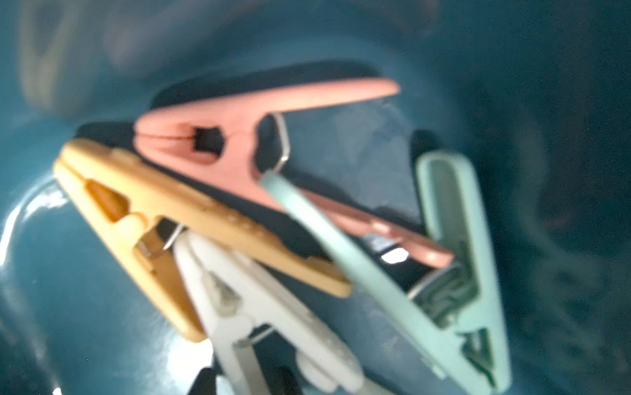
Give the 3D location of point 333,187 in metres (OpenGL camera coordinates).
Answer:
(0.004, 0.002, -0.085)

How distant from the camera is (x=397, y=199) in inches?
3.45

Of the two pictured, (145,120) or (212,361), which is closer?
(145,120)

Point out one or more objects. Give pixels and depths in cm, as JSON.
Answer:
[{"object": "white clothespin", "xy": [246, 321], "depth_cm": 7.5}]

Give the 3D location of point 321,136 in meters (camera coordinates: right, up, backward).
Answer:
(0.000, 0.014, -0.083)

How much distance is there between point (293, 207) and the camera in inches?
2.56

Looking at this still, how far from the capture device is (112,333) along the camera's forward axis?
0.290ft

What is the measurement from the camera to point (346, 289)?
0.078 m

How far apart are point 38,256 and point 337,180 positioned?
0.296ft

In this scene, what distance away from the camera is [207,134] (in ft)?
0.244

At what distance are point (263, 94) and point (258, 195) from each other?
0.78 inches

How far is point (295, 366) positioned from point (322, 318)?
0.59 inches

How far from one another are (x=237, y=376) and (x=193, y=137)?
5.8 centimetres

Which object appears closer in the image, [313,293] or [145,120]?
[145,120]

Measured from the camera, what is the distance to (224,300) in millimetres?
75

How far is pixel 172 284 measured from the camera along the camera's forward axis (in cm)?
7.4

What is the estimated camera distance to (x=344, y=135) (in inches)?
3.27
